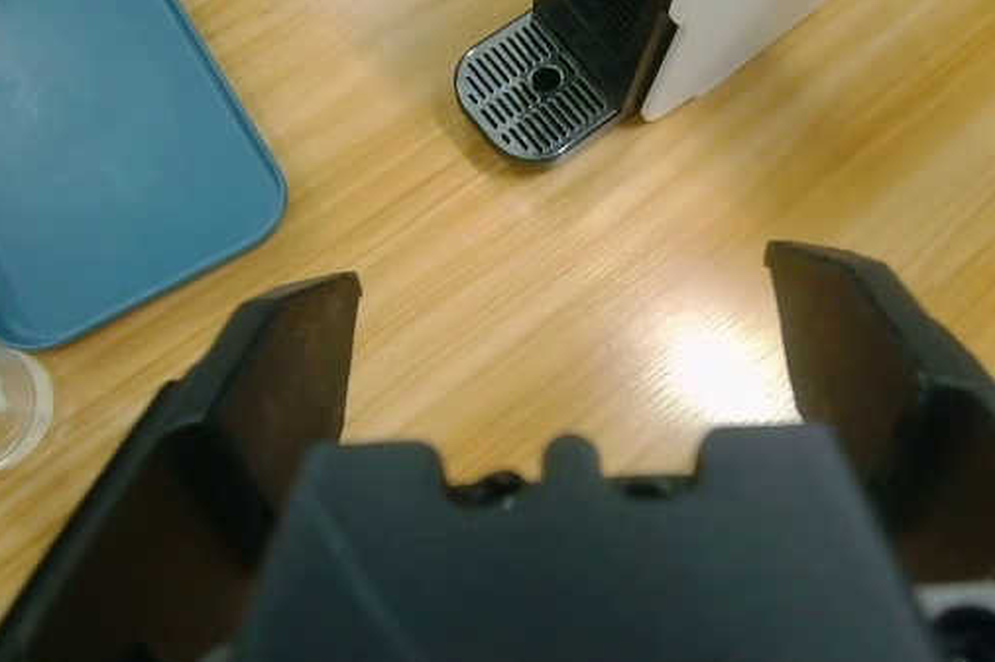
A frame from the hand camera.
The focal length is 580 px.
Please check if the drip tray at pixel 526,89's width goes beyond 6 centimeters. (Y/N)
Y
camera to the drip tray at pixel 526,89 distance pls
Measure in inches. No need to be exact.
I'd estimate 14 inches.
